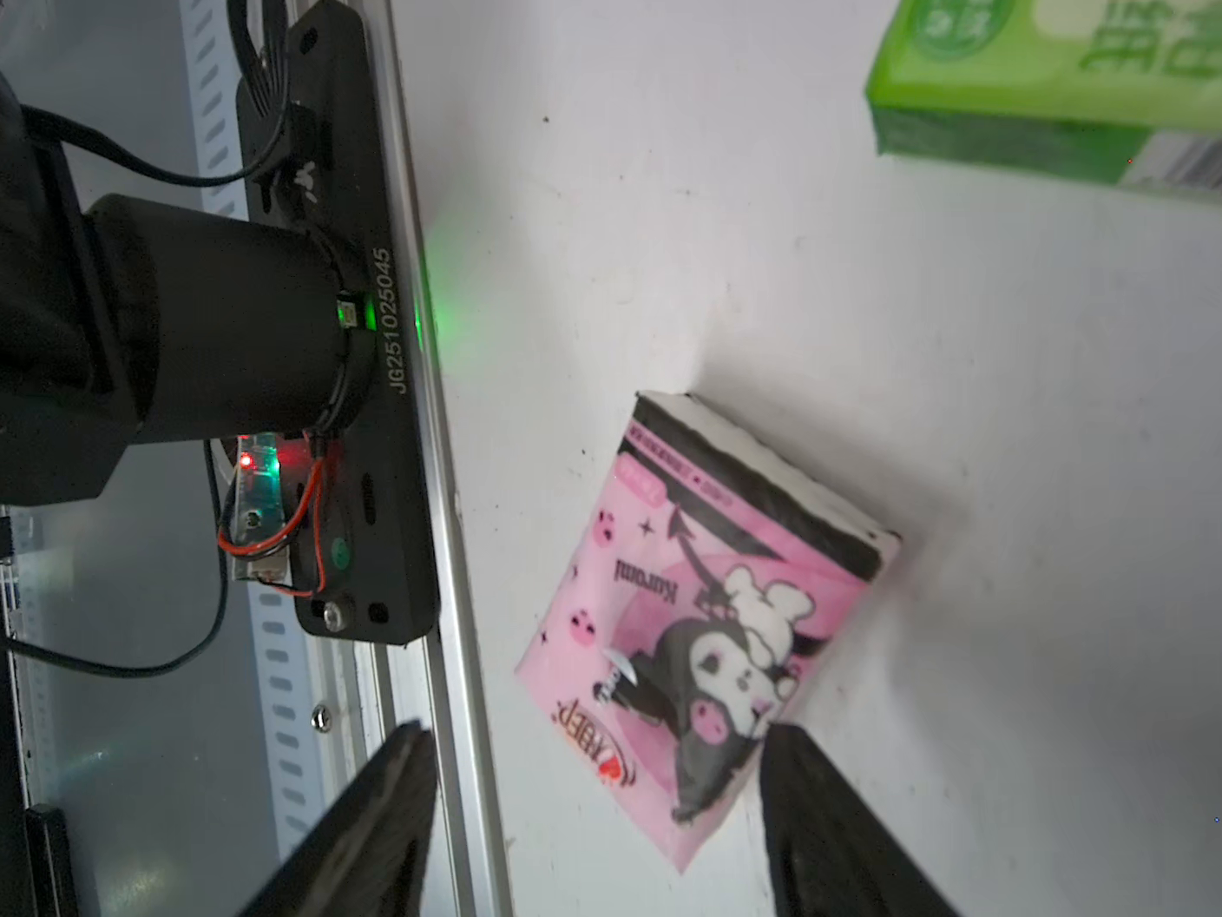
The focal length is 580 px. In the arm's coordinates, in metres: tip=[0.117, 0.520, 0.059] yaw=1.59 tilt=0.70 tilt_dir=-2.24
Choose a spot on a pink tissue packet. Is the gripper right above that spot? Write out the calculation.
Pink tissue packet: pixel (704, 618)
Spot straight below the gripper: (647, 699)
Gap right in the image ≈ 0.011 m
Gap up in the image ≈ 0.018 m
Image right, in the arm's axes = (cos(yaw), sin(yaw)) = (cos(1.59), sin(1.59)) = (-0.019, 1.000)
Image up, in the arm's axes = (-sin(yaw), cos(yaw)) = (-1.000, -0.019)
Move = gap right × image right + gap up × image up = 0.011 × (-0.019, 1.000) + 0.018 × (-1.000, -0.019) = (-0.018, 0.011) m
Target = tip + move = (0.117, 0.520) + (-0.018, 0.011) = (0.099, 0.531) m
Length of the move = √((-0.018)² + 0.011²) = 0.021 m
Lined up (within 0.02 m)? 0.021 ≥ 0.02, so no
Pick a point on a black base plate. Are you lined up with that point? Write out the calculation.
Black base plate: pixel (378, 313)
Spot straight below the gripper: (647, 699)
Gap right in the image ≈ -0.103 m
Gap up in the image ≈ 0.080 m
Image right, in the arm's axes = (cos(yaw), sin(yaw)) = (cos(1.59), sin(1.59)) = (-0.019, 1.000)
Image up, in the arm's axes = (-sin(yaw), cos(yaw)) = (-1.000, -0.019)
Move = gap right × image right + gap up × image up = -0.103 × (-0.019, 1.000) + 0.080 × (-1.000, -0.019) = (-0.078, -0.105) m
Target = tip + move = (0.117, 0.520) + (-0.078, -0.105) = (0.039, 0.415) m
Length of the move = √((-0.078)² + (-0.105)²) = 0.131 m
Lined up (within 0.02 m)? 0.131 ≥ 0.02, so no
